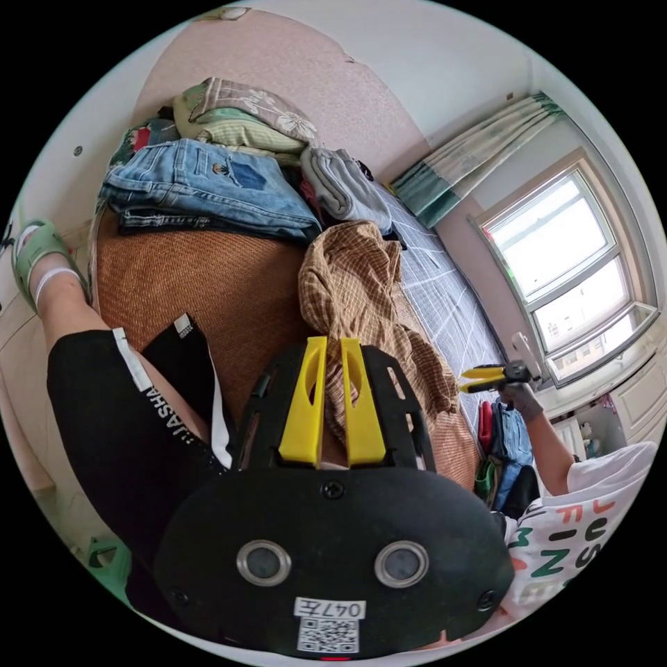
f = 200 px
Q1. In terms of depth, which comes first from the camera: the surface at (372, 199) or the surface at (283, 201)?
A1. the surface at (283, 201)

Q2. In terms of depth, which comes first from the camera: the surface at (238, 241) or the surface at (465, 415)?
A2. the surface at (238, 241)

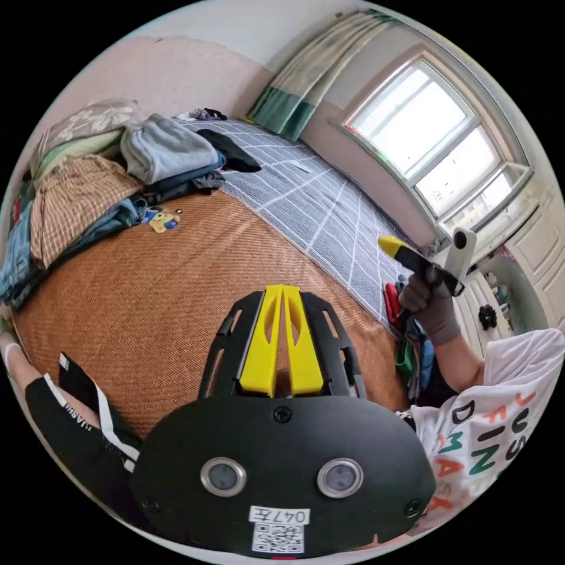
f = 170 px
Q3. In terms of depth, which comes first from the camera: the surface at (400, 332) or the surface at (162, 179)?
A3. the surface at (162, 179)

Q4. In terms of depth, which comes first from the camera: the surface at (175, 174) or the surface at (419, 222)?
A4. the surface at (175, 174)

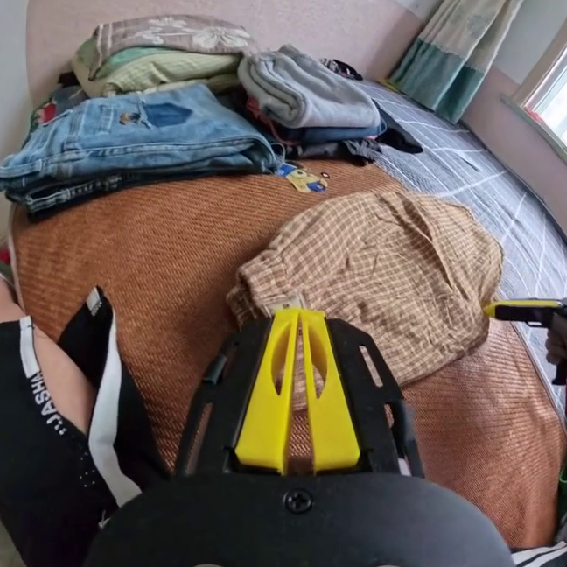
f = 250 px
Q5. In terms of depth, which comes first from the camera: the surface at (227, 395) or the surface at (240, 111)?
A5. the surface at (227, 395)

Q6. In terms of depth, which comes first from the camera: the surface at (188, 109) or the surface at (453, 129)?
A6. the surface at (188, 109)

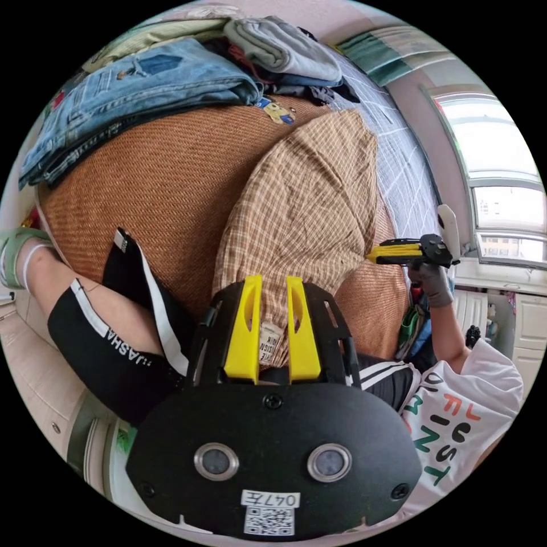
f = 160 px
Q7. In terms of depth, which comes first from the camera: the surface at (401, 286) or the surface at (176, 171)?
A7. the surface at (176, 171)

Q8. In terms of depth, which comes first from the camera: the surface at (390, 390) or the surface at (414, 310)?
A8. the surface at (390, 390)

